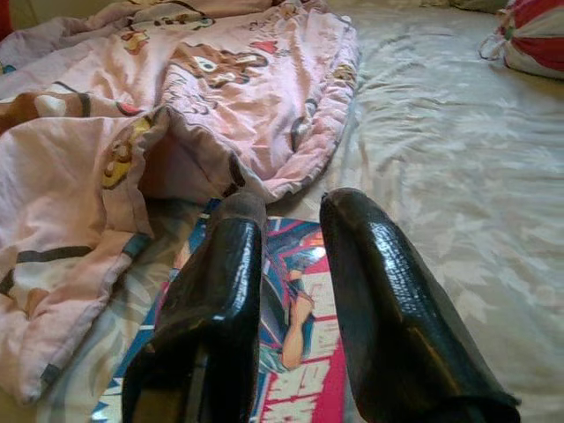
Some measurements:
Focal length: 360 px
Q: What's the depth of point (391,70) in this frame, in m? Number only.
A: 0.706
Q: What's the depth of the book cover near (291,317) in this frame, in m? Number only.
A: 0.259
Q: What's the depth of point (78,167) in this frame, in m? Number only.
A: 0.338
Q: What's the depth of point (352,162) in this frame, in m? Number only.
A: 0.445
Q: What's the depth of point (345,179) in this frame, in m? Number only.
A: 0.416
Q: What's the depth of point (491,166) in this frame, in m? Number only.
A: 0.443
